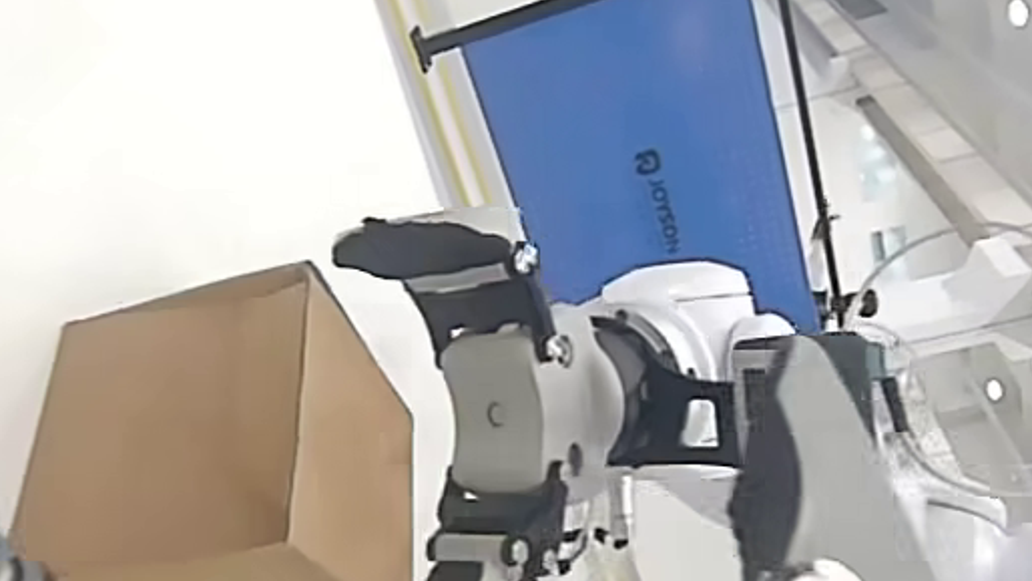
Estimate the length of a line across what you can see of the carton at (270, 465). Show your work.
Physical span ≈ 11.1 cm
Edges: (20, 497), (413, 447)
Span in pixels = sqrt((413 - 20)^2 + (497 - 447)^2) = 396 px
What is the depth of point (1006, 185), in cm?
652.3
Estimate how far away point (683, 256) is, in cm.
331.5
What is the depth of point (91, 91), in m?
0.319
